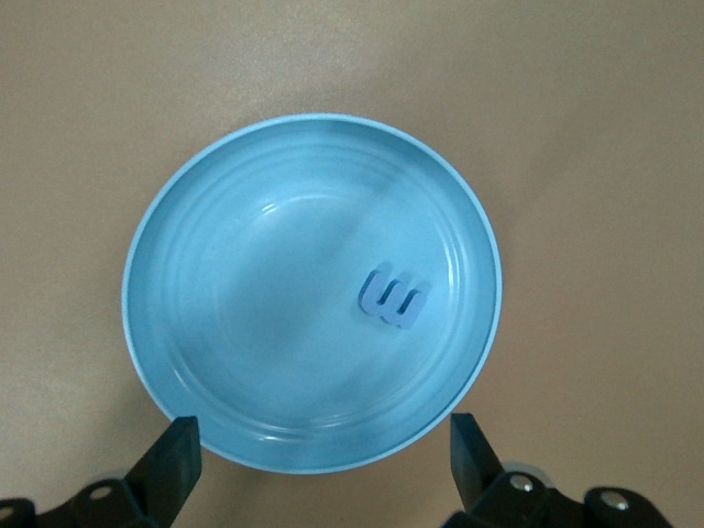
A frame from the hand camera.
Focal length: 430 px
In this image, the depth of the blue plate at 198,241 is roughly 22.1 centimetres.
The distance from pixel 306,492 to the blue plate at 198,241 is 17.7 centimetres.
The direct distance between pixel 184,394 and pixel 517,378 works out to 20.8 centimetres.
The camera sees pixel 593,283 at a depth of 27.5 centimetres.
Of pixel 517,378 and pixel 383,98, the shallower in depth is pixel 383,98.
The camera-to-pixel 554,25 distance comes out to 23.2 centimetres.
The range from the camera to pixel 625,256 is 27.4 centimetres.
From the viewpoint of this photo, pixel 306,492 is 27.7 centimetres away.
